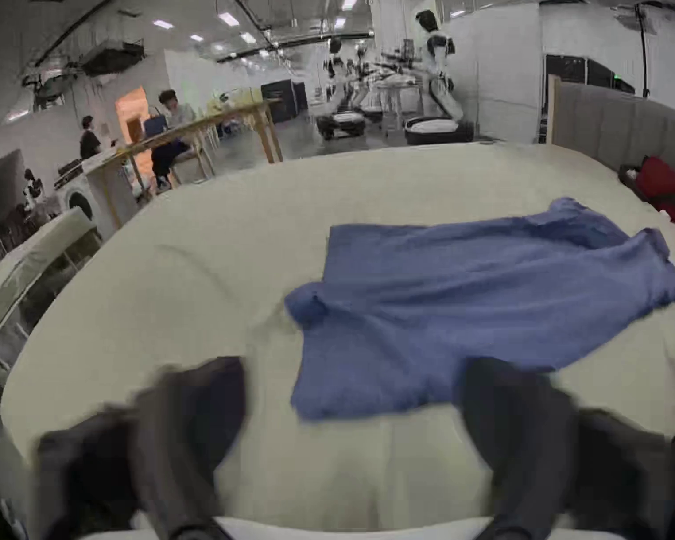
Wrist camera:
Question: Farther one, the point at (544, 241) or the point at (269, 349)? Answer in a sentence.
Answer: Comparing the point at (269, 349) and the point at (544, 241), the more distant object is the point at (544, 241).

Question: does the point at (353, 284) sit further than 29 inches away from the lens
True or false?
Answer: false

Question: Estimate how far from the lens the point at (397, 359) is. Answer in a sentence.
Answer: The distance between the camera and the point at (397, 359) comes out to 9.0 inches.

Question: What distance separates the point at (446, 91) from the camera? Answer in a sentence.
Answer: The estimated depth of the point at (446, 91) from the camera is 74.9 inches.

